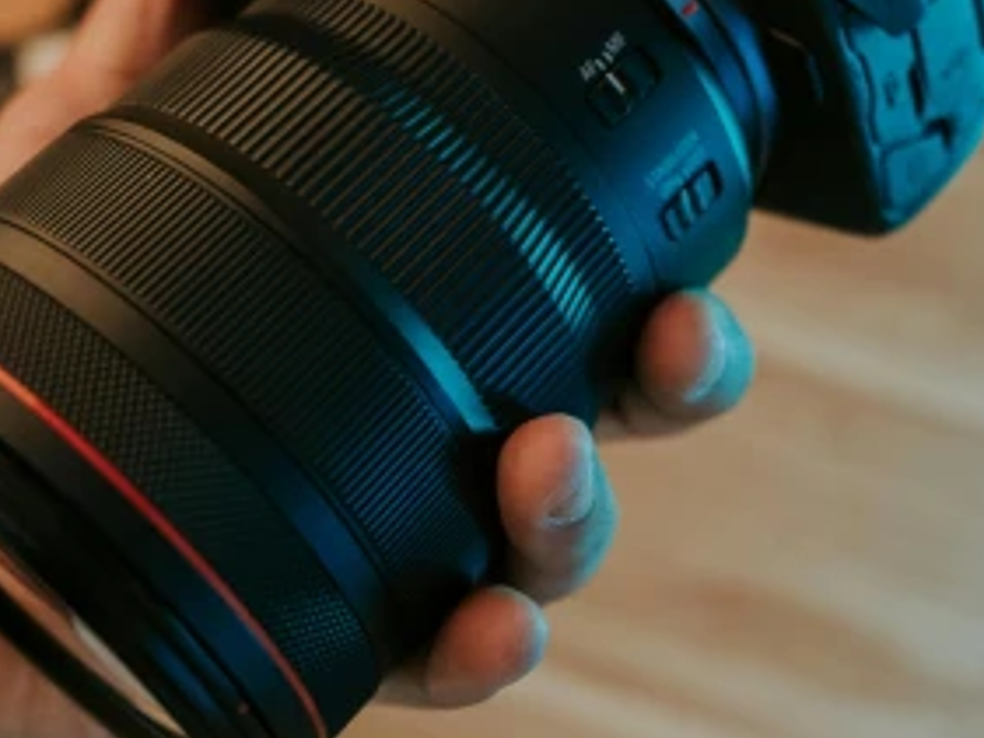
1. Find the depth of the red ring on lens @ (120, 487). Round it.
It's roughly 32 cm from the lens.
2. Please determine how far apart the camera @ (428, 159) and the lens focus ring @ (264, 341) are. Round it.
Looks like 4 cm.
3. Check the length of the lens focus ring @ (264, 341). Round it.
8 cm or so.
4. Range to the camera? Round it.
36 cm, roughly.
